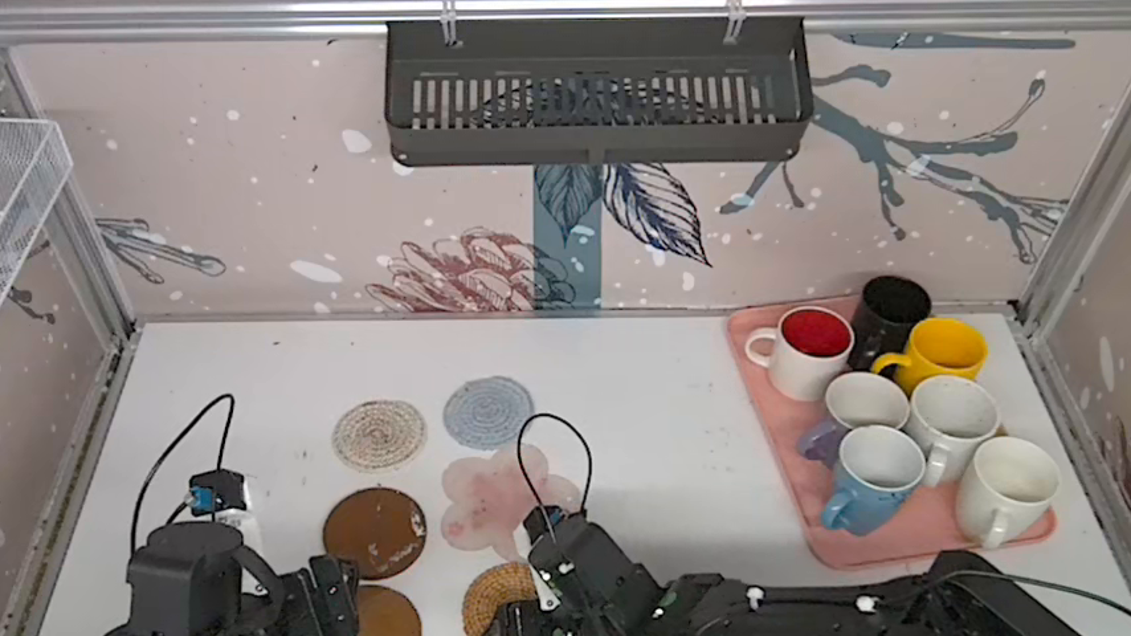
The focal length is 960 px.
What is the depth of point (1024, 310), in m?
1.256
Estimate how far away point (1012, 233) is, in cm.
119.2
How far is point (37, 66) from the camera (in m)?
1.011
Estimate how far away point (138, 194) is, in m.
1.132
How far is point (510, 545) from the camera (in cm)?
101.8
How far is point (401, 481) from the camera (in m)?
1.073
